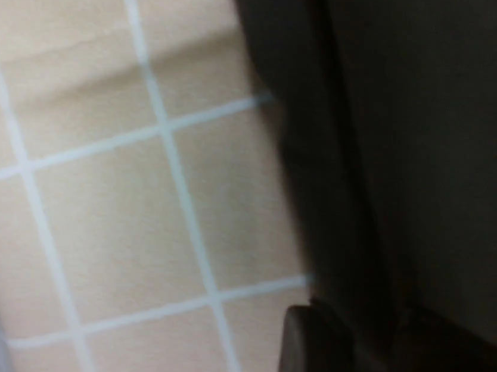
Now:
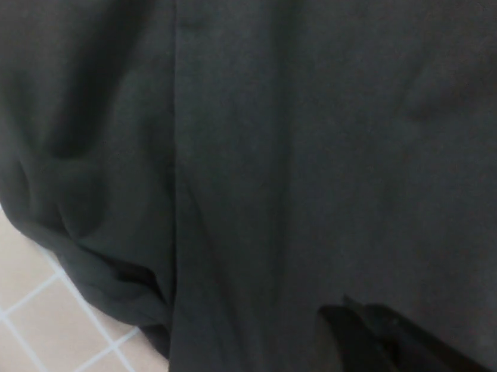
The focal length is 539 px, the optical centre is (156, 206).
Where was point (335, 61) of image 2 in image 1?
out of view
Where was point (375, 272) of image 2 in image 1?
out of view
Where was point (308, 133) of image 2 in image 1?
out of view
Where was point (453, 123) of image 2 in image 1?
out of view
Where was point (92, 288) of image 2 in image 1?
out of view
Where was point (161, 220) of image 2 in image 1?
out of view
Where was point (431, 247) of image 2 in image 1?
out of view
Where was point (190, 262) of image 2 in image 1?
out of view
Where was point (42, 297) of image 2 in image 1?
out of view
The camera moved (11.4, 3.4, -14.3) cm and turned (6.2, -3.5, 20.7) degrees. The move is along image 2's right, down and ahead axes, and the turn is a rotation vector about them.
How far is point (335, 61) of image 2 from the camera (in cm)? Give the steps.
Match in image 1: out of view, so can't triangulate
Depth by eye ~ 24.8 cm
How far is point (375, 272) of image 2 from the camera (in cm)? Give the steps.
Match in image 1: out of view, so can't triangulate
Depth by eye ~ 25.3 cm
